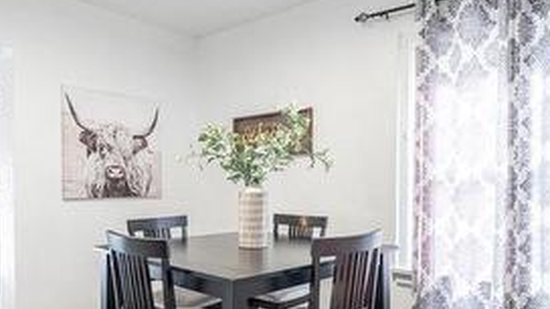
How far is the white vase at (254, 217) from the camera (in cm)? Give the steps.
Edges: (253, 186), (252, 249)
Real span ≈ 32.5 cm
Span in the image = sqrt((253 - 252)^2 + (249 - 186)^2) = 63 px
Focal length ≈ 440 px
Depth = focal length * real span / span in the image = 440 * 32.5 / 63 = 227.0 cm
